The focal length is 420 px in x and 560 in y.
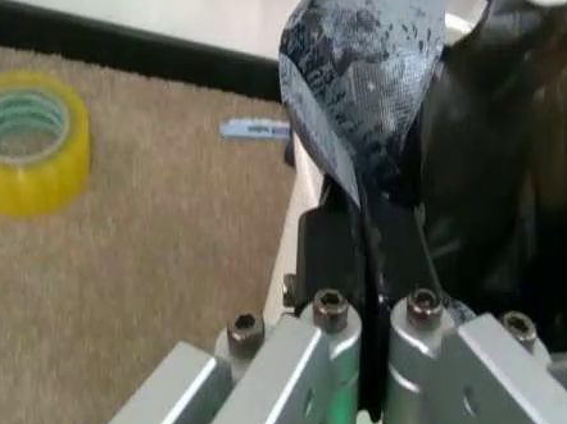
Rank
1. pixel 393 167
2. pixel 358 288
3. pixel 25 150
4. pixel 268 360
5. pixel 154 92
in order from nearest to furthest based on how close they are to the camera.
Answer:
pixel 268 360
pixel 358 288
pixel 393 167
pixel 25 150
pixel 154 92

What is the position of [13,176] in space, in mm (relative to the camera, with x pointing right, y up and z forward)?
(-254, 26, 412)

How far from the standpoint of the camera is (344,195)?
0.396ft

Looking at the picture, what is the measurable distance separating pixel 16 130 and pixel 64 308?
175mm

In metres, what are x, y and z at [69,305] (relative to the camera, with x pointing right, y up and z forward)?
(-0.200, -0.067, 0.411)

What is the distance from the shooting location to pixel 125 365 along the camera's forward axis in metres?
0.398

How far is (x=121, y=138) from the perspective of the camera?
517 mm

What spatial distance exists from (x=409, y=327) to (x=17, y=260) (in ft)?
1.426

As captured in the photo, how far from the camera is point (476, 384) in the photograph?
2.83 inches

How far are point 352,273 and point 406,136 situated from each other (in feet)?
0.141

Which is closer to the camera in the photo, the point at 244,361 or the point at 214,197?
the point at 244,361

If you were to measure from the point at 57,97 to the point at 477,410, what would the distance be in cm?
49.9

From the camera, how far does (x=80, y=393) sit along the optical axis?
1.238 ft

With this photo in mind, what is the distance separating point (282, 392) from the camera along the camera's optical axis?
70mm

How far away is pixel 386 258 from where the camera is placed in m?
0.102

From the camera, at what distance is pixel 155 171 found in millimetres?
508

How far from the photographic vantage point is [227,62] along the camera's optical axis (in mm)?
577

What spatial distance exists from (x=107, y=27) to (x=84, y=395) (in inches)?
13.20

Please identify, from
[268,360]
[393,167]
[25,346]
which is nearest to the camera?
[268,360]

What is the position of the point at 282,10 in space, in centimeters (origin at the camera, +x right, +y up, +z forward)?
(0.2, 20.0, 54.6)

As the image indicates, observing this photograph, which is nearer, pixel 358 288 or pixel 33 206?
pixel 358 288

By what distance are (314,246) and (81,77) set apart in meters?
0.527
